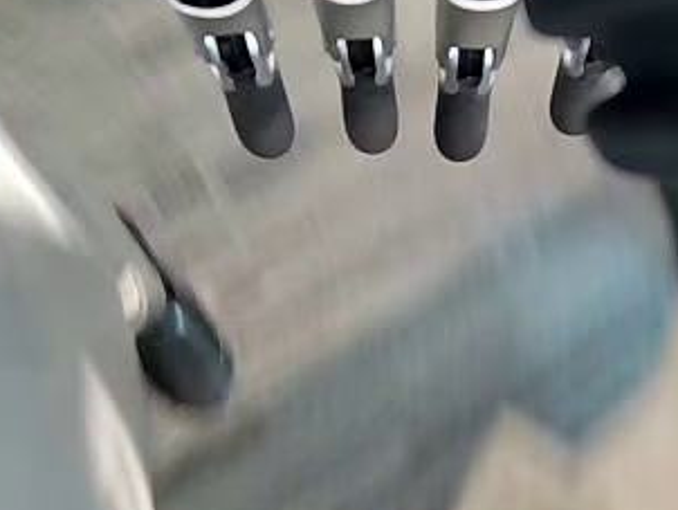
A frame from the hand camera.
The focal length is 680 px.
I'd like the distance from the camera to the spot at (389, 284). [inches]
Approx. 25.8 in.
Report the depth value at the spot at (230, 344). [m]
Approx. 0.599 m.
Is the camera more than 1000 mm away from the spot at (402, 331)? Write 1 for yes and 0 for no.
0
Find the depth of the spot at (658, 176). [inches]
Approx. 2.6 in.
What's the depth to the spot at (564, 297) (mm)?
Approx. 718 mm.
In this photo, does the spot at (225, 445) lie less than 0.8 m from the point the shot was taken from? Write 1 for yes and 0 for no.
1
